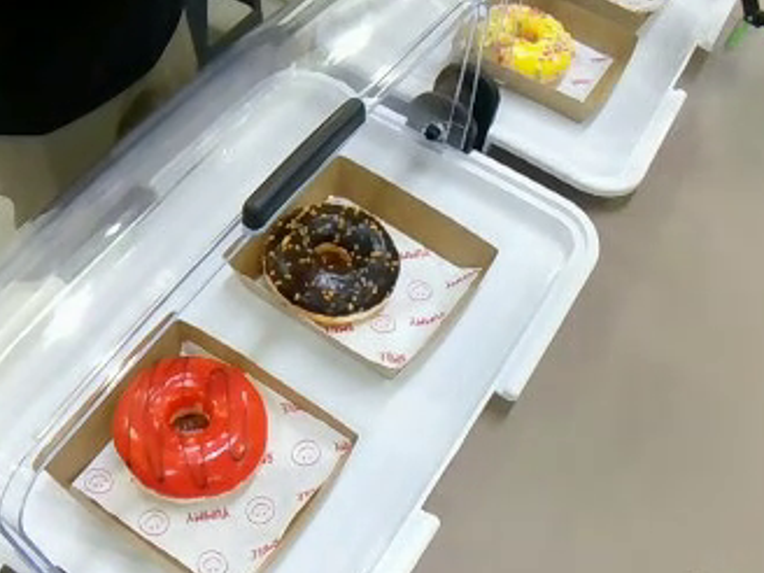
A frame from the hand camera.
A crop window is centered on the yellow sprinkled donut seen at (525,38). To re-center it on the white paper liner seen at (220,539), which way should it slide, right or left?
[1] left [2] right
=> [1] left
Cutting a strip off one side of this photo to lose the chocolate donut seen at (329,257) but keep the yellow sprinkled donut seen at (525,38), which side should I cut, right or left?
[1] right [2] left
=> [2] left
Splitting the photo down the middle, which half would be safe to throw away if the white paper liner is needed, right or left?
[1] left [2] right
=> [2] right
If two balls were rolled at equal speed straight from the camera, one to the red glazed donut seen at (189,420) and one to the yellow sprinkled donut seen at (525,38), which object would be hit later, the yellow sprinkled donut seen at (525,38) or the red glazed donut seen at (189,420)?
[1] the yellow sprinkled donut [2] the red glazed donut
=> [1] the yellow sprinkled donut
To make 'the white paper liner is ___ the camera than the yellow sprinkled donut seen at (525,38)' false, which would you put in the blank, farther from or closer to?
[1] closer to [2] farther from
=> [2] farther from
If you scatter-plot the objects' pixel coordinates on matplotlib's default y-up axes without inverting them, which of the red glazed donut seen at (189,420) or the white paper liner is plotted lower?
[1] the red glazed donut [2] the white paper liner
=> [1] the red glazed donut
